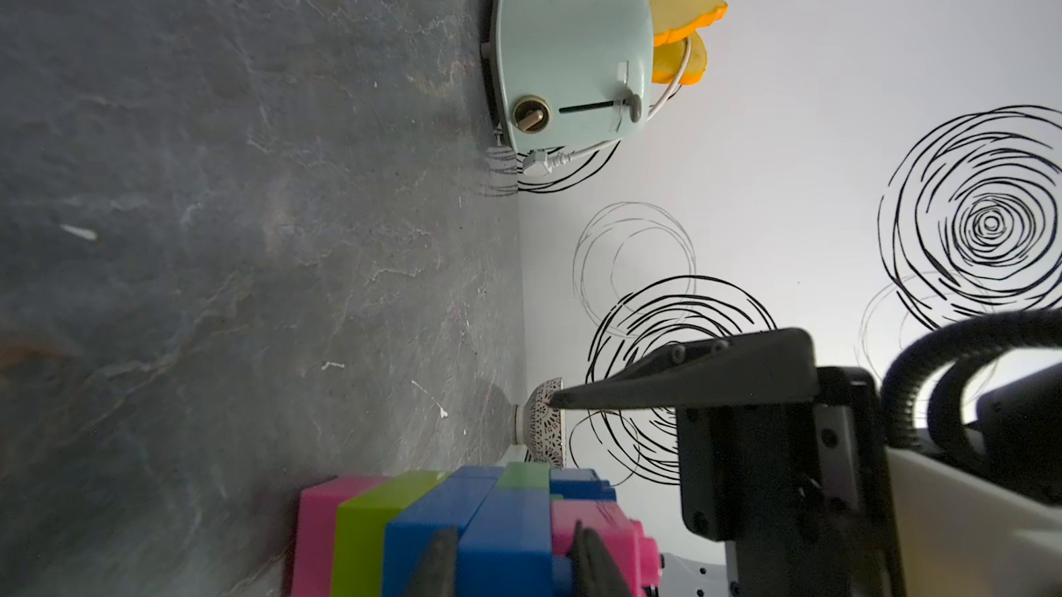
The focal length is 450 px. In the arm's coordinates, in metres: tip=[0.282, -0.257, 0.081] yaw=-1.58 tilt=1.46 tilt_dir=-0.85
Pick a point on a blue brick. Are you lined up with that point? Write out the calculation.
Blue brick: pixel (504, 551)
Going straight down, the gripper lands at: (196, 535)
Gap right in the picture ≈ -0.017 m (measured parallel to the ground, though from here the point appears right of the landing spot)
Gap up in the picture ≈ 0.003 m
Picture right, in the arm's axes = (cos(yaw), sin(yaw)) = (cos(-1.58), sin(-1.58)) = (-0.009, -1.000)
Picture up, in the arm's axes = (-sin(yaw), cos(yaw)) = (1.000, -0.009)
Move = gap right × picture right + gap up × picture up = -0.017 × (-0.009, -1.000) + 0.003 × (1.000, -0.009) = (0.003, 0.017) m
Goal = tip + move = (0.282, -0.257) + (0.003, 0.017) = (0.285, -0.240) m
Length of the move = √(0.003² + 0.017²) = 0.017 m
Lined up (within 0.02 m)? 0.017 < 0.02, so yes
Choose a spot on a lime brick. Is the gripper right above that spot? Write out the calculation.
Lime brick: pixel (364, 515)
Going straight down, the gripper lands at: (196, 535)
Gap right in the picture ≈ 0.015 m
Gap up in the picture ≈ 0.002 m
Picture right, in the arm's axes = (cos(yaw), sin(yaw)) = (cos(-1.58), sin(-1.58)) = (-0.009, -1.000)
Picture up, in the arm's axes = (-sin(yaw), cos(yaw)) = (1.000, -0.009)
Move = gap right × picture right + gap up × picture up = 0.015 × (-0.009, -1.000) + 0.002 × (1.000, -0.009) = (0.002, -0.015) m
Goal = tip + move = (0.282, -0.257) + (0.002, -0.015) = (0.284, -0.272) m
Length of the move = √(0.002² + (-0.015)²) = 0.015 m
Lined up (within 0.02 m)? 0.015 < 0.02, so yes
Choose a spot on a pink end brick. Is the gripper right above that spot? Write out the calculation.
Pink end brick: pixel (315, 529)
Going straight down, the gripper lands at: (196, 535)
Gap right in the picture ≈ 0.035 m
Gap up in the picture ≈ -0.006 m
Picture right, in the arm's axes = (cos(yaw), sin(yaw)) = (cos(-1.58), sin(-1.58)) = (-0.009, -1.000)
Picture up, in the arm's axes = (-sin(yaw), cos(yaw)) = (1.000, -0.009)
Move = gap right × picture right + gap up × picture up = 0.035 × (-0.009, -1.000) + (-0.006) × (1.000, -0.009) = (-0.006, -0.035) m
Goal = tip + move = (0.282, -0.257) + (-0.006, -0.035) = (0.276, -0.292) m
Length of the move = √((-0.006)² + (-0.035)²) = 0.036 m
Lined up (within 0.02 m)? 0.036 ≥ 0.02, so no
